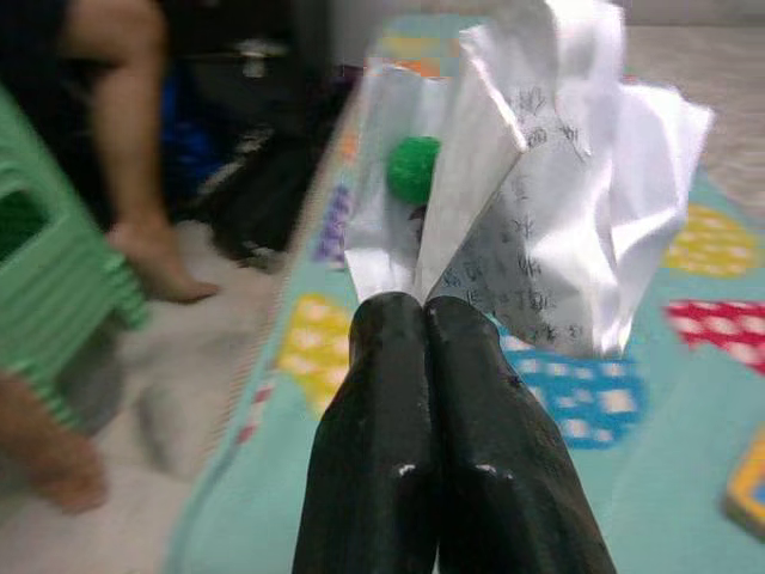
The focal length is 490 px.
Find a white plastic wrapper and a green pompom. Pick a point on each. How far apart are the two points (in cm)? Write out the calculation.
White plastic wrapper: at (567, 164), depth ≈ 10.7 cm
Green pompom: at (412, 158), depth ≈ 12.8 cm
Difference in the image plane ≈ 3.4 cm
Depth difference = 12.8 - 10.7 = 2.1 cm
Straight-line distance = √(difference in the image plane² + depth difference²) = √(3.4² + 2.1²) = 4.0 cm
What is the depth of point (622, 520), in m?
0.268
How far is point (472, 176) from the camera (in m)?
0.105
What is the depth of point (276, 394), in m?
0.346
